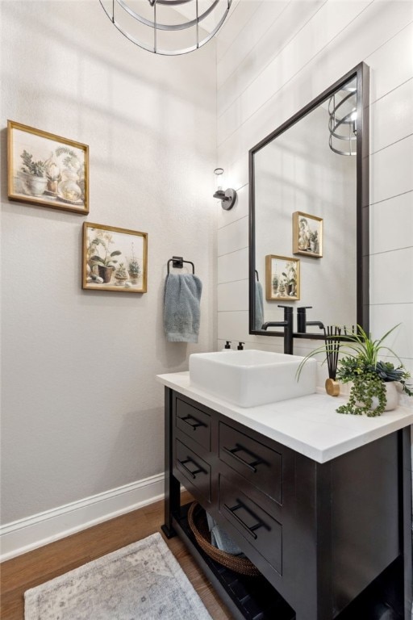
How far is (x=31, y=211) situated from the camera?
1431 mm

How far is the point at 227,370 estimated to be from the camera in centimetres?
106

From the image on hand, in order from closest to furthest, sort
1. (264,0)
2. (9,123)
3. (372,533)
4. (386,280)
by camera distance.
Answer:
1. (372,533)
2. (386,280)
3. (9,123)
4. (264,0)

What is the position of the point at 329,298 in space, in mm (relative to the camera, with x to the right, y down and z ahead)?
(541, -51, 1283)

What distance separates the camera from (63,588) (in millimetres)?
1192

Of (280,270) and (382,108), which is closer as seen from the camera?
(382,108)

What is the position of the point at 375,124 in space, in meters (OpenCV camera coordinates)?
(0.65, -0.71, 1.12)

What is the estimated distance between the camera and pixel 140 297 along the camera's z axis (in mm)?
1766

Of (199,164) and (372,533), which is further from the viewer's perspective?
(199,164)

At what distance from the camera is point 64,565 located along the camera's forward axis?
4.33 feet

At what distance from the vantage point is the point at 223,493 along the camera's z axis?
3.57 ft

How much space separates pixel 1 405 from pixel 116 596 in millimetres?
935

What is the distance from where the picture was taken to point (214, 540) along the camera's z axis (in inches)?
51.4

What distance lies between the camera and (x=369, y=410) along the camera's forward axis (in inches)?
36.5

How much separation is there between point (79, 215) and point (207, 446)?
1311 mm

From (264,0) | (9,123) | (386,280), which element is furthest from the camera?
(264,0)

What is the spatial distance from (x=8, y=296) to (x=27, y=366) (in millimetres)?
347

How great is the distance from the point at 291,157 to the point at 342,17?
54 centimetres

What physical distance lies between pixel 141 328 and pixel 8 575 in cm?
125

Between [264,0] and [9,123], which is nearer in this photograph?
[9,123]

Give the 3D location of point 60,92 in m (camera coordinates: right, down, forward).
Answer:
(-0.76, -1.13, 1.51)

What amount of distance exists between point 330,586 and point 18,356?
1.46 m

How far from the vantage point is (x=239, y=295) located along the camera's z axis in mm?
1858
